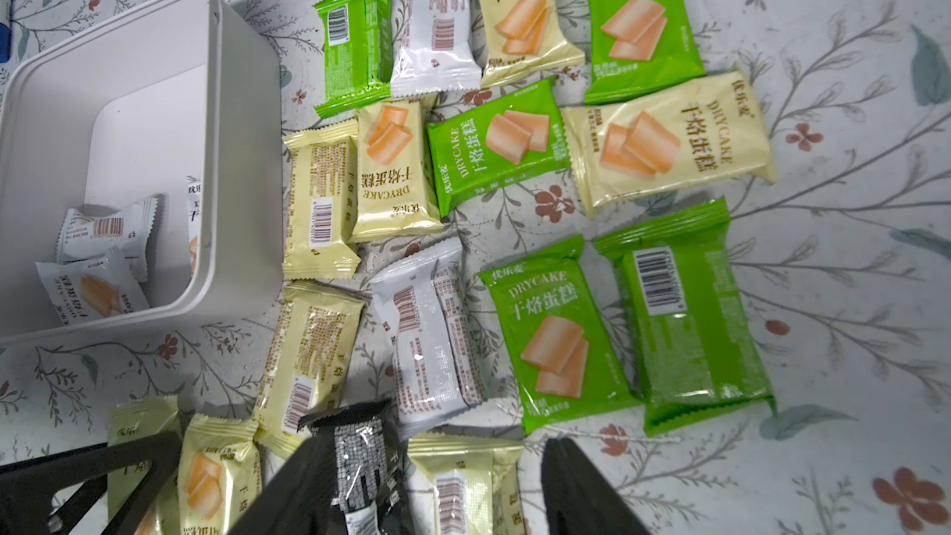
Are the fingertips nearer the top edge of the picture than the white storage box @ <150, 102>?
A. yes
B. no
B
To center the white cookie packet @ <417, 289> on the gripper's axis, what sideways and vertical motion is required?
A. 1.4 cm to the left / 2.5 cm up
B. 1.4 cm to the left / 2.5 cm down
B
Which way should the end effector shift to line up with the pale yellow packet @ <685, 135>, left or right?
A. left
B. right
B
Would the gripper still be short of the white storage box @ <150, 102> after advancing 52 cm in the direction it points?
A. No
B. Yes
A
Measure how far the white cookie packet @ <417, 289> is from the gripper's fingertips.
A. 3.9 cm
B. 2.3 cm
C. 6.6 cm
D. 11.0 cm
D
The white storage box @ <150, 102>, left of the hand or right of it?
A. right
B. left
B
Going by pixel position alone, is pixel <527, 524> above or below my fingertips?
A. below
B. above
A
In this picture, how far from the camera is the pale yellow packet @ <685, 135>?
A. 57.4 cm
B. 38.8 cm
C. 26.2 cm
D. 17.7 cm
D
